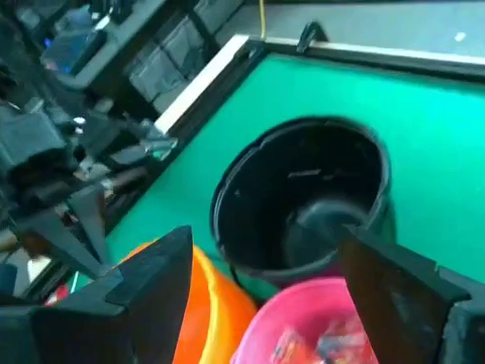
the orange bucket at pixel <219, 308> approach depth from the gripper tips = 129 mm
hand-frame displacement to the pink bucket at pixel <313, 303> = right 52 mm, down 137 mm, forward 127 mm
vertical TCP jog to the orange bucket at pixel <219, 308> in wrist frame = down 144 mm
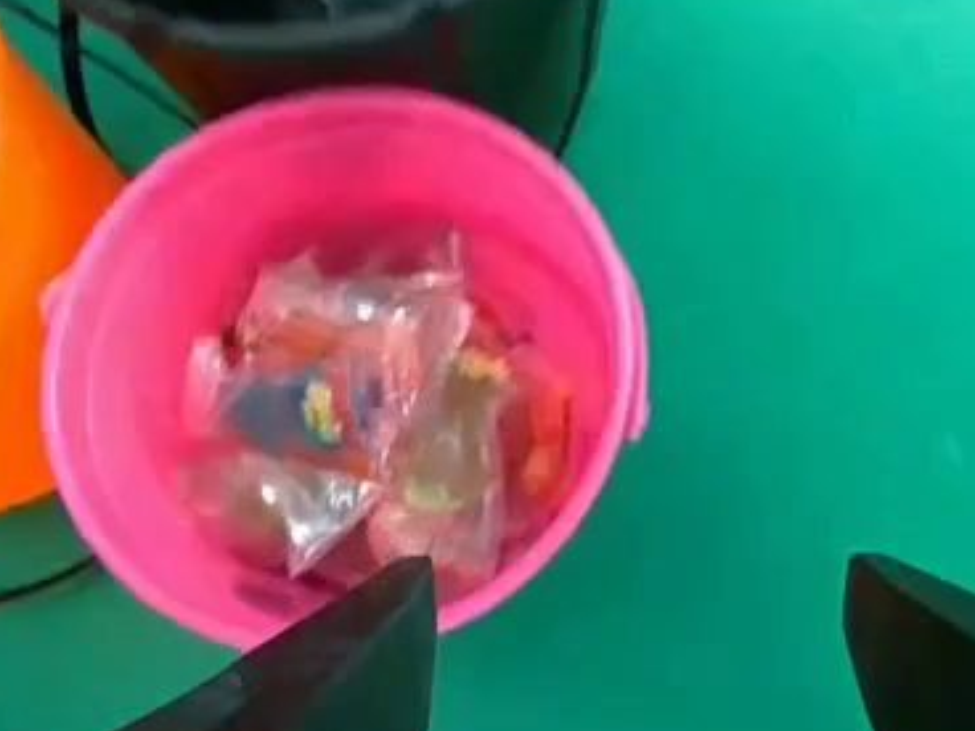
the pink bucket at pixel <361, 160> approach depth from the gripper tips = 158 mm
hand-frame displacement to the black bucket at pixel <480, 33> = left 35 mm, up 78 mm, forward 148 mm
vertical TCP jog to the pink bucket at pixel <361, 160> in wrist frame = up 46 mm
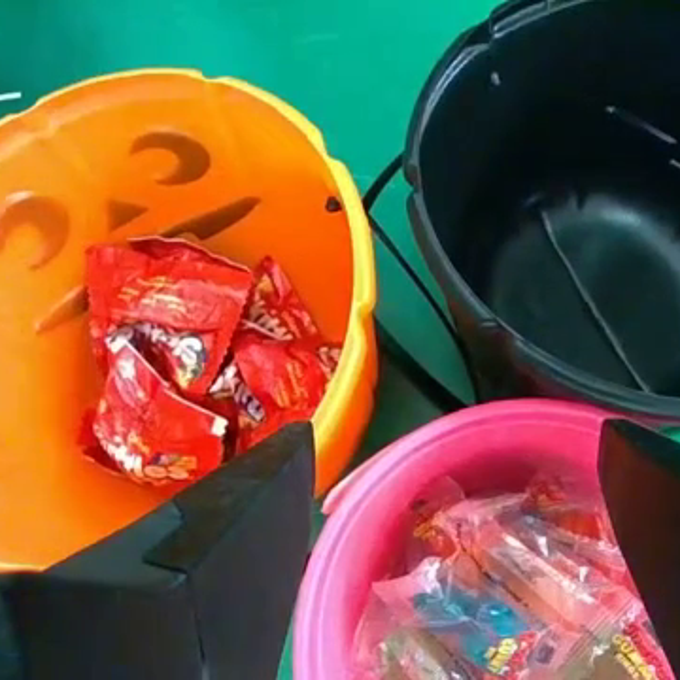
the red packet at pixel <157, 433> approach depth from the gripper tips = 137 mm
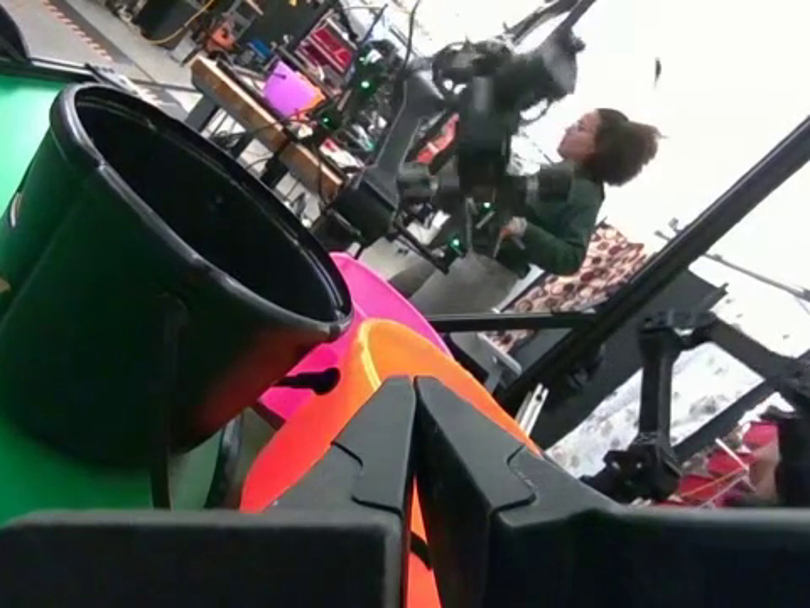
the black bucket at pixel <149, 242> approach depth from the gripper tips = 106 mm
